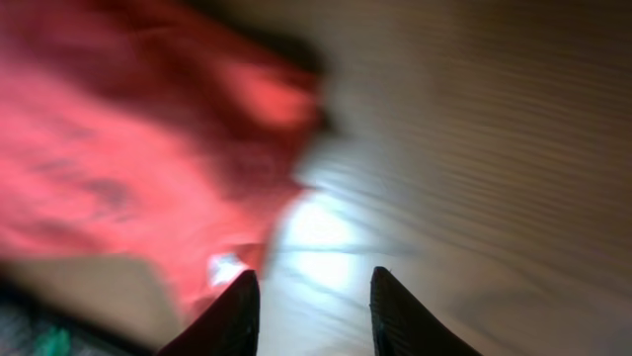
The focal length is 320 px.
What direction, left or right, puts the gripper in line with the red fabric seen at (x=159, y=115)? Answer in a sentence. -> The lateral correction needed for the red fabric seen at (x=159, y=115) is to the left.
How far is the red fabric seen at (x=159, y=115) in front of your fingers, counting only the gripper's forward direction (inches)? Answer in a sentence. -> Only counting the approach direction, the red fabric seen at (x=159, y=115) is forward of the fingertip plane by 4.6 inches.
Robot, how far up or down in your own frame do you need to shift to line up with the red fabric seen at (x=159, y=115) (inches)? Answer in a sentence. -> From the hand camera's perspective, the red fabric seen at (x=159, y=115) is offset from the gripper centerline by 1.0 inches up.
